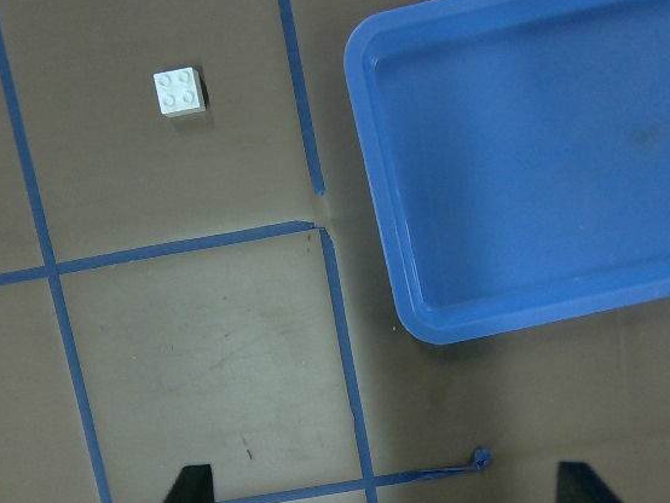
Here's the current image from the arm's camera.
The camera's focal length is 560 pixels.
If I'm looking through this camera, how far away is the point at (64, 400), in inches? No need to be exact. 20 inches.
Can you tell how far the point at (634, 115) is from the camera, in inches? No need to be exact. 18 inches.
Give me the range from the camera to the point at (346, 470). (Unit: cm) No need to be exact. 50 centimeters.
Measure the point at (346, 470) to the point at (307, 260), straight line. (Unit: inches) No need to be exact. 8 inches.
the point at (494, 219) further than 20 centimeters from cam Yes.
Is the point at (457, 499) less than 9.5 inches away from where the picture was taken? No.
